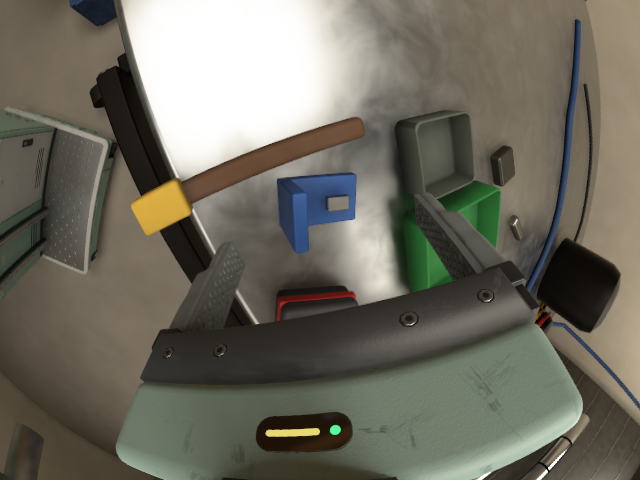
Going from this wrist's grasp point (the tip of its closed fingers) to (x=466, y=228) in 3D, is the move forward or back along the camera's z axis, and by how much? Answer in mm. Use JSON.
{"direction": "back", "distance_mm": 54}

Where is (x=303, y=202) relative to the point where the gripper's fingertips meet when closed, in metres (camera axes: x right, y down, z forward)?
(-0.015, -0.023, 0.038)

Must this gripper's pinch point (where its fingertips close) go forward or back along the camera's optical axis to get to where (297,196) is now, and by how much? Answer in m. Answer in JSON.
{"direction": "forward", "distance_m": 0.035}

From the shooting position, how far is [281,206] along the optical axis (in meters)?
0.23

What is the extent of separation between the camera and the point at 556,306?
596 millimetres

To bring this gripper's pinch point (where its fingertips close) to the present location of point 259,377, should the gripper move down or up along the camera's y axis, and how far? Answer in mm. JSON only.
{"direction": "down", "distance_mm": 37}

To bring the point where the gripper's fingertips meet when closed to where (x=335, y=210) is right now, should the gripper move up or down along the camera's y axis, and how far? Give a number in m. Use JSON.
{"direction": "up", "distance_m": 0.023}

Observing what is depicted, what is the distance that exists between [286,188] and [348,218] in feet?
0.30

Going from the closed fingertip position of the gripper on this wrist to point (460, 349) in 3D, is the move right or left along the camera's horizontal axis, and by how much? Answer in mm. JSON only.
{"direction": "right", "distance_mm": 27}

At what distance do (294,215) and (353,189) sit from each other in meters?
0.09

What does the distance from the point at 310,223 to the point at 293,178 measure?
49 mm

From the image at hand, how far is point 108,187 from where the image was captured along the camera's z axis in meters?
0.82

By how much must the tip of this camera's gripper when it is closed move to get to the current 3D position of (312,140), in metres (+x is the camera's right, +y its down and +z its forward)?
(-0.009, -0.084, 0.068)

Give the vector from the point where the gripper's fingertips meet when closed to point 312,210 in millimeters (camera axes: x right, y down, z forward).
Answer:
(-10, -24, 101)

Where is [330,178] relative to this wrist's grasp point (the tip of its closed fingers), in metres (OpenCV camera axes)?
(0.008, -0.055, 0.093)

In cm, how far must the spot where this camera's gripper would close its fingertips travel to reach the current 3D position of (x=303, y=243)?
5.5

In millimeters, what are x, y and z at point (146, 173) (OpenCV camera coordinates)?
(-516, -198, 633)

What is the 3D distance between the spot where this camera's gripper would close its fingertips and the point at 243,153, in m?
0.12

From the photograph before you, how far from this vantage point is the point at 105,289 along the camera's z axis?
973 mm

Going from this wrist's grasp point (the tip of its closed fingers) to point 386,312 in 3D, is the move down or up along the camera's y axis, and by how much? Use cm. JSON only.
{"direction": "down", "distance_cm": 2.3}
